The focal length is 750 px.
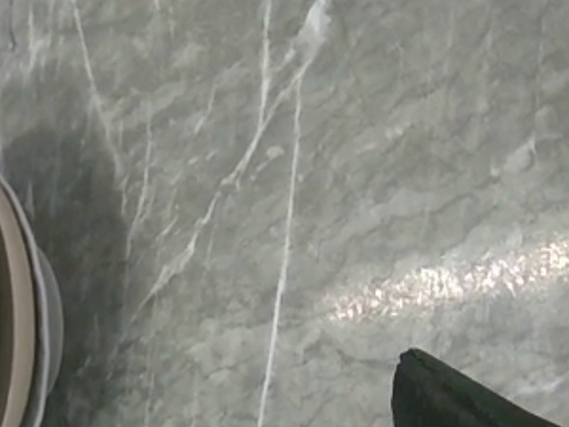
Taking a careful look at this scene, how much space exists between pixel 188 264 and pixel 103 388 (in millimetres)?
98

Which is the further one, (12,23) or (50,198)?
(12,23)

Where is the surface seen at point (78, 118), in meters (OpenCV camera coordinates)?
(-0.117, -0.054, 0.419)

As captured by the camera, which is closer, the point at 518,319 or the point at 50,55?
the point at 518,319

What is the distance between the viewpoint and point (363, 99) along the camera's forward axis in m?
0.292

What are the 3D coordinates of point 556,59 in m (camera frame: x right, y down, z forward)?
(0.084, -0.047, 0.246)

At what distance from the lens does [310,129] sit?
0.309m

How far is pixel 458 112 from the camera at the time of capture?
0.266 m

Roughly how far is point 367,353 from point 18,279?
0.585 feet

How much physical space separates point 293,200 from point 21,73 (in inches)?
9.47

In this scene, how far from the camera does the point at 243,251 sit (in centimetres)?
33.0

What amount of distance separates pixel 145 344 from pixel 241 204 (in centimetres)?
9.7

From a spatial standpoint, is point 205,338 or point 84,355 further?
point 84,355

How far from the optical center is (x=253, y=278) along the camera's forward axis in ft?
1.068

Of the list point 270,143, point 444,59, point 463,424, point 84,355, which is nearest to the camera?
point 463,424

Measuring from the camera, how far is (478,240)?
259 millimetres

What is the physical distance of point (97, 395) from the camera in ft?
1.307

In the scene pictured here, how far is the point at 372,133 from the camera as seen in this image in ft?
0.948

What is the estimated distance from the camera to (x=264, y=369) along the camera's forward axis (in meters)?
0.319

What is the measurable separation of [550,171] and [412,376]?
13.1 cm

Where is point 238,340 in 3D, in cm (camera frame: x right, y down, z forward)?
(-2.1, 5.7, 33.0)

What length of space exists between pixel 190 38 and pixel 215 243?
9.9 centimetres

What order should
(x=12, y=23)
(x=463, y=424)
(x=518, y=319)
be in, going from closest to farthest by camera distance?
(x=463, y=424) → (x=518, y=319) → (x=12, y=23)
